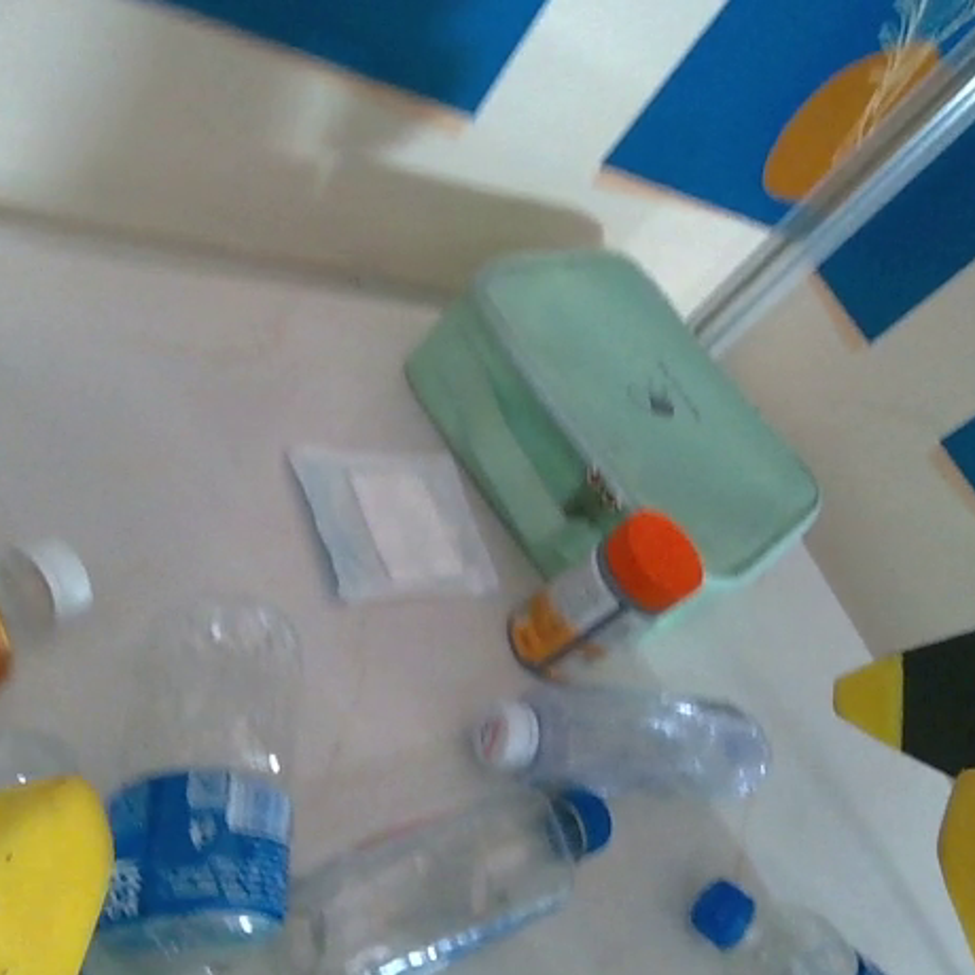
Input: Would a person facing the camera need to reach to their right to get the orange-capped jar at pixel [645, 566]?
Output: No.
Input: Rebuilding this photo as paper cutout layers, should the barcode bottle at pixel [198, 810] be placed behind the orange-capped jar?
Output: No.
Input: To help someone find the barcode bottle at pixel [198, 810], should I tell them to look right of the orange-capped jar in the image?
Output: No.
